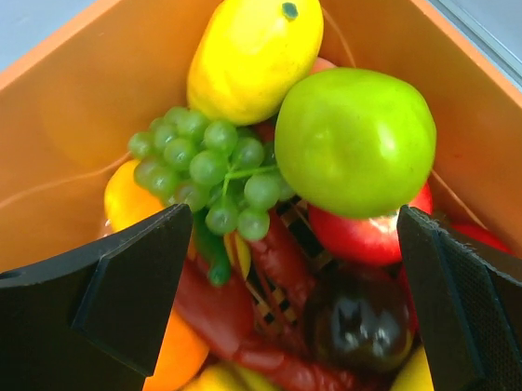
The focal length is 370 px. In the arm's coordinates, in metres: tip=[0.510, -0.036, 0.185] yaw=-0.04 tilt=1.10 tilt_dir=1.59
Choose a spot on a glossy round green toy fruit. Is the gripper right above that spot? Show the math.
Glossy round green toy fruit: pixel (356, 129)
Going straight down, the gripper lands at: (311, 234)
Offset right in the image ≈ 0.027 m
Offset up in the image ≈ 0.034 m
Image right, in the arm's axes = (cos(yaw), sin(yaw)) = (cos(-0.04), sin(-0.04)) = (0.999, -0.040)
Image up, in the arm's axes = (-sin(yaw), cos(yaw)) = (0.040, 0.999)
Move = offset right × image right + offset up × image up = 0.027 × (0.999, -0.040) + 0.034 × (0.040, 0.999) = (0.028, 0.033) m
Target = tip + move = (0.510, -0.036) + (0.028, 0.033) = (0.538, -0.003) m
Length of the move = √(0.028² + 0.033²) = 0.043 m
Lined up (within 0.02 m)? 0.043 ≥ 0.02, so no
